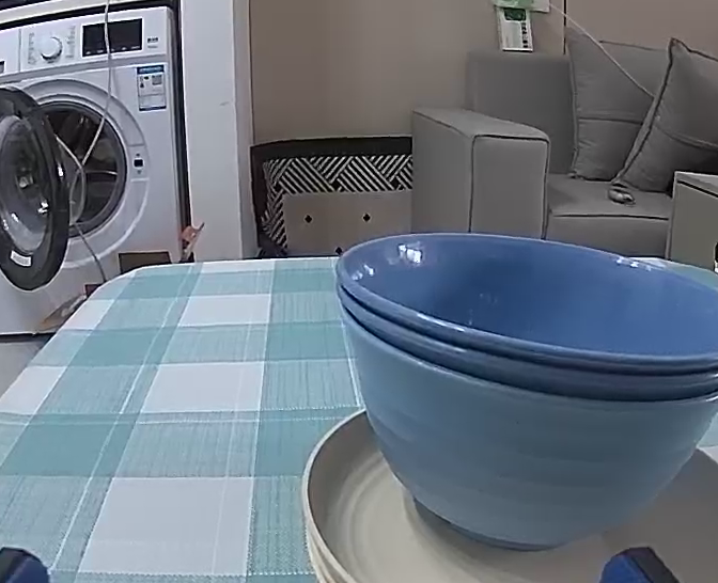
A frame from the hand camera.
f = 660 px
distance from camera to pixel (607, 409) (cm)? Return JSON.
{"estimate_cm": 17.7}
Compared with pixel (477, 431), is pixel (219, 282) farther from the camera? Return JSON.
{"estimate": true}
Which of pixel (341, 80) and pixel (261, 367) is at the front, depth-wise? Return JSON.
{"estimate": "pixel (261, 367)"}
am i right that pixel (548, 341) is further from camera than pixel (611, 115)
Return JSON.
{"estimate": false}
